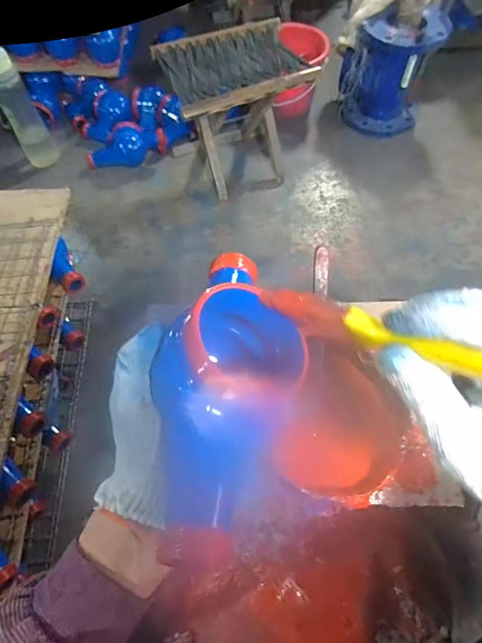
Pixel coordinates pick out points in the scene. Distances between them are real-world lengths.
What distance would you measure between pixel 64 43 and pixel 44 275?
79.4 centimetres

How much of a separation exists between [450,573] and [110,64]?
54.66 inches

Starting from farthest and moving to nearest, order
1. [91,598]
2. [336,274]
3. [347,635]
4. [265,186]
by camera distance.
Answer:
1. [265,186]
2. [336,274]
3. [347,635]
4. [91,598]

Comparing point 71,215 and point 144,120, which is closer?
point 71,215

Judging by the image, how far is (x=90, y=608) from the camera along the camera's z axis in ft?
0.743

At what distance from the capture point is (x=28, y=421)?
586 millimetres

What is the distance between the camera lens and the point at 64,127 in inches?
44.24

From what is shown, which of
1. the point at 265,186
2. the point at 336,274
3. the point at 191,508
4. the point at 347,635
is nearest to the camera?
the point at 191,508

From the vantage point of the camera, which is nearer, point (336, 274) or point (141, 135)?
point (336, 274)

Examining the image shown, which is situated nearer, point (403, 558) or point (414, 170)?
point (403, 558)

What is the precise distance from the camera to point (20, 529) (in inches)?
22.94

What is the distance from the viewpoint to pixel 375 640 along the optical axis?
560 millimetres

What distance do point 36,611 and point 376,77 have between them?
3.915 ft

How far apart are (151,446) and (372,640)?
0.539 m

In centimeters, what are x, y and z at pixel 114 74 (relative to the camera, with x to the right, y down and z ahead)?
(-35.6, -69.9, 112.6)

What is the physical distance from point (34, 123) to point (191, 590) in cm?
107.6

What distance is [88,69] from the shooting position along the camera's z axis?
1.112 meters

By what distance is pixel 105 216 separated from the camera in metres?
0.974

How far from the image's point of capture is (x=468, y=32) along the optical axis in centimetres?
106.9

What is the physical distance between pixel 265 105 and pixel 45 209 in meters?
0.526

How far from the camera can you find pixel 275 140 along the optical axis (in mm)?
967

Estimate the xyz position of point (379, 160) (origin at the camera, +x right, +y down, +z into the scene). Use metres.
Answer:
(0.374, -0.433, 1.072)

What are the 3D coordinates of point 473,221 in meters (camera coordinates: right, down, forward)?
(0.552, -0.238, 0.945)
